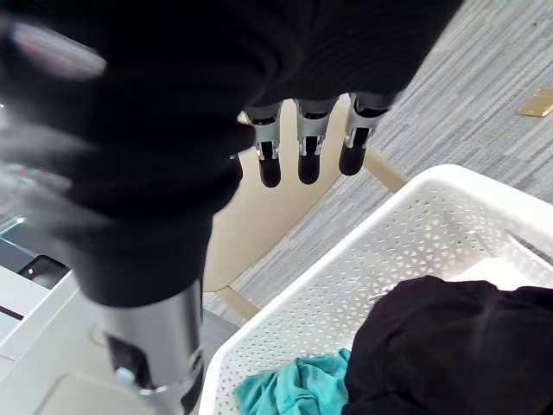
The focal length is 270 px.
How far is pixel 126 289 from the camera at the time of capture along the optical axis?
0.070 m

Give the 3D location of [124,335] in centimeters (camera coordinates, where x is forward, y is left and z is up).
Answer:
(7.7, 3.9, -3.3)

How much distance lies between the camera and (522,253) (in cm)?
24.2

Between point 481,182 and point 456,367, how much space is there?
16.3 centimetres

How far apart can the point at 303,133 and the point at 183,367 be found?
0.132 m

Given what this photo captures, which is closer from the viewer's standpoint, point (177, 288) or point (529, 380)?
point (177, 288)

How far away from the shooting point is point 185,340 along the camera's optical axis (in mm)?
85

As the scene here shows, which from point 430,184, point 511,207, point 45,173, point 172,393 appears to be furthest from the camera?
point 430,184

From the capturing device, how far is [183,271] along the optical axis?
0.074 metres

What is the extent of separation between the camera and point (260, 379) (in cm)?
41.8

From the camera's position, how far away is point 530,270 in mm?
252

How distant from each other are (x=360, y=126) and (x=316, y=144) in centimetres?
2.9

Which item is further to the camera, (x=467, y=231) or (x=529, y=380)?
(x=467, y=231)

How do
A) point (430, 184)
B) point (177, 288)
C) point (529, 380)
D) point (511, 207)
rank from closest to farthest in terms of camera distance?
point (177, 288) → point (529, 380) → point (511, 207) → point (430, 184)

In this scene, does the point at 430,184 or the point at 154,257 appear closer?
the point at 154,257

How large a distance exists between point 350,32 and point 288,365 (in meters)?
0.421

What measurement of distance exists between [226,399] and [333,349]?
0.172 m

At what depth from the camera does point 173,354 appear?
0.085 m

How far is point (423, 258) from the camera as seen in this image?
0.335 m

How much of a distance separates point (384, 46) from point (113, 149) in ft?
0.222

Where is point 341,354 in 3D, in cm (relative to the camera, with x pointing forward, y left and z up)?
(39.0, -11.1, -19.0)

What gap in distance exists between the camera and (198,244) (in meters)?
0.073

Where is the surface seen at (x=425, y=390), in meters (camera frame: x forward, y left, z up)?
(0.181, -0.107, -0.112)
